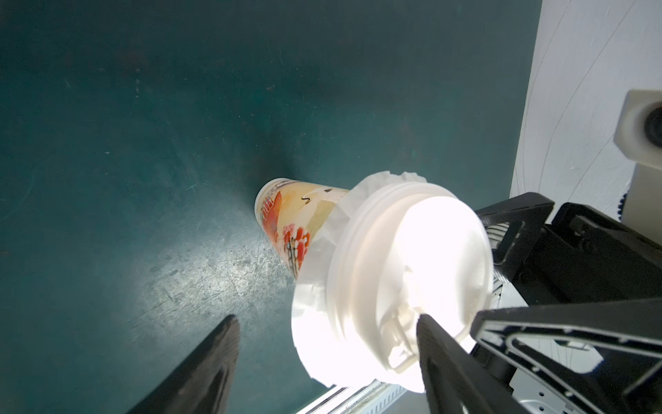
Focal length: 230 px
<question>Estimate the camera's range to the surface at (297, 18). In cm, please. Digits only.</question>
<answer>22.6</answer>
<question>What's the 3D distance the surface at (394, 388) to the surface at (472, 99)? In cm, please. Digits only.</question>
<answer>52.9</answer>
<question>I want to know how far the surface at (472, 99) is from the camera. In cm, please. Digits only.</question>
<answer>40.8</answer>
<question>Would the surface at (420, 243) be more than 4 cm from the camera in this shot?</question>
<answer>Yes</answer>
